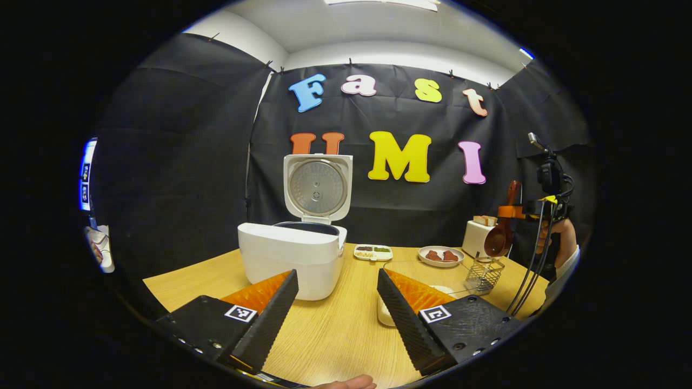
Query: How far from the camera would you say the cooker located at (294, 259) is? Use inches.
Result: Roughly 11.3 in from the viewpoint.
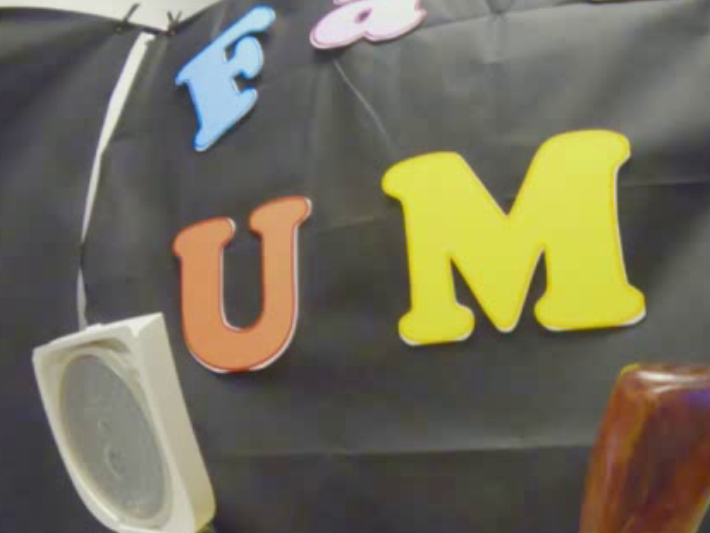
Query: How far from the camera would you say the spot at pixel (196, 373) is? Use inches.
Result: Roughly 39.1 in from the viewpoint.
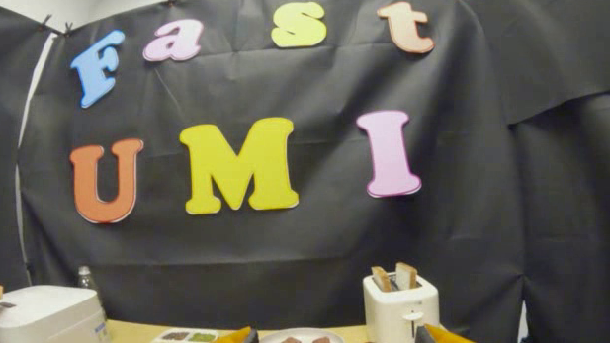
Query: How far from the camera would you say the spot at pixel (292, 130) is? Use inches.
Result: Roughly 38.7 in from the viewpoint.
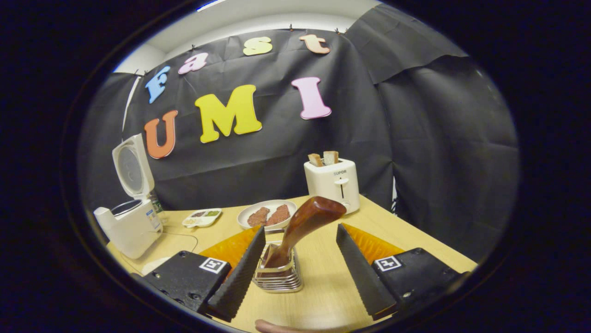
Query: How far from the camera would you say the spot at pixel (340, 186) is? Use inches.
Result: Roughly 15.2 in from the viewpoint.
